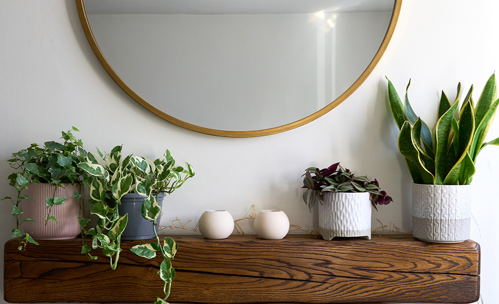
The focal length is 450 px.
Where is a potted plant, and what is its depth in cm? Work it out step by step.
Pixel: (342, 200)
Edges: (303, 174), (370, 220)
Size in pixels = √((370 - 303)² + (220 - 174)²) = 81 px
True size ≈ 19.3 cm
Distance = focal length · true size / size in pixels = 450 · 19.3 / 81 = 107.2 cm
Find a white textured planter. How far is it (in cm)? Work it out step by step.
Pixel: (441, 213)
Edges: (412, 201), (470, 223)
Size in pixels = √((470 - 412)² + (223 - 201)²) = 62 px
True size ≈ 14.5 cm
Distance = focal length · true size / size in pixels = 450 · 14.5 / 62 = 105.2 cm
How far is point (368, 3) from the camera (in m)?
1.164
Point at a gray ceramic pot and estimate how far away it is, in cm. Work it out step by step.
Pixel: (136, 217)
Edges: (136, 193), (138, 239)
Size in pixels = √((138 - 136)² + (239 - 193)²) = 46 px
True size ≈ 10.6 cm
Distance = focal length · true size / size in pixels = 450 · 10.6 / 46 = 103.7 cm
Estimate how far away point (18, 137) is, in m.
1.151
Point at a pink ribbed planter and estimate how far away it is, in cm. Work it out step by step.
Pixel: (57, 211)
Edges: (23, 193), (79, 226)
Size in pixels = √((79 - 23)² + (226 - 193)²) = 65 px
True size ≈ 15.3 cm
Distance = focal length · true size / size in pixels = 450 · 15.3 / 65 = 105.9 cm
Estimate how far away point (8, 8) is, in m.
1.154
